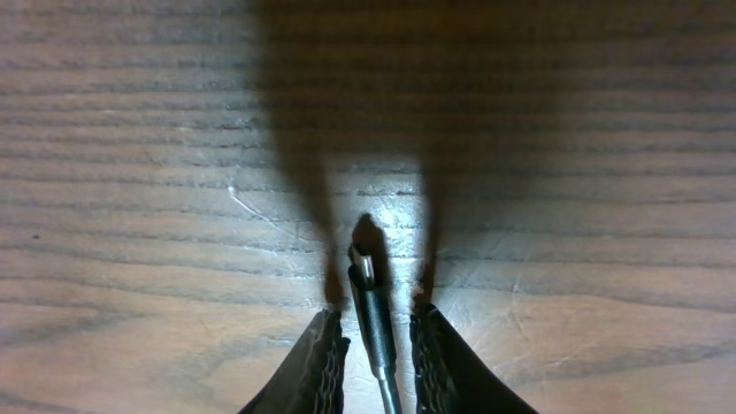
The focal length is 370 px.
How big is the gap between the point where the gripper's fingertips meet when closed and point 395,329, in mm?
11

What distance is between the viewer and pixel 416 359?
0.340ft

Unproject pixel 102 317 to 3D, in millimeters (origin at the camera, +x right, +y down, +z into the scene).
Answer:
(-77, 33, 109)

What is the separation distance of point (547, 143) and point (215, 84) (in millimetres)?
61

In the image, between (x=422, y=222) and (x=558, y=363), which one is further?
(x=558, y=363)

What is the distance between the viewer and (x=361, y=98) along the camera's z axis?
0.214 ft

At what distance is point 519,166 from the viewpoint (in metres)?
0.071

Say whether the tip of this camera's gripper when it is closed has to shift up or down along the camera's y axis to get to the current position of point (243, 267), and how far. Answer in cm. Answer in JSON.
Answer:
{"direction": "up", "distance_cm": 1.9}

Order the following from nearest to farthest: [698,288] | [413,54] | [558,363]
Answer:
[413,54] < [698,288] < [558,363]

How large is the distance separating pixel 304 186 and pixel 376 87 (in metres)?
0.025

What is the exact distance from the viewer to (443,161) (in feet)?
0.235

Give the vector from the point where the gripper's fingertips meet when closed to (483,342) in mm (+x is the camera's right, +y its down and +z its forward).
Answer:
(33, 3, 8)

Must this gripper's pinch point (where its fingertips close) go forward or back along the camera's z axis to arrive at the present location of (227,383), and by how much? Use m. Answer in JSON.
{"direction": "forward", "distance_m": 0.031}

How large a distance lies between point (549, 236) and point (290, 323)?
0.230 ft

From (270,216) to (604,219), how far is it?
0.231 feet

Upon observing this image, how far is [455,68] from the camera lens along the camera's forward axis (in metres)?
0.061

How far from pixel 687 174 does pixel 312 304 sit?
86 mm

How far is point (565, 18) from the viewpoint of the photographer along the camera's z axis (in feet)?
0.184

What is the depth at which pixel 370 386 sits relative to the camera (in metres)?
0.120

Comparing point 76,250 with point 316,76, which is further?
point 76,250

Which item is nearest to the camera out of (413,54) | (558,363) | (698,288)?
(413,54)

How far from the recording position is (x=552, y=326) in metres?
0.098

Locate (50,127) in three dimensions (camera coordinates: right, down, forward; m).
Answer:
(-0.062, -0.015, 0.072)

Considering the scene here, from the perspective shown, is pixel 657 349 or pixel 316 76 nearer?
pixel 316 76

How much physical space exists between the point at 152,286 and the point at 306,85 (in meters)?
0.072

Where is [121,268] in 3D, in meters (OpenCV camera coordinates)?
(-0.063, 0.016, 0.095)

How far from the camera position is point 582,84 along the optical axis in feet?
0.201
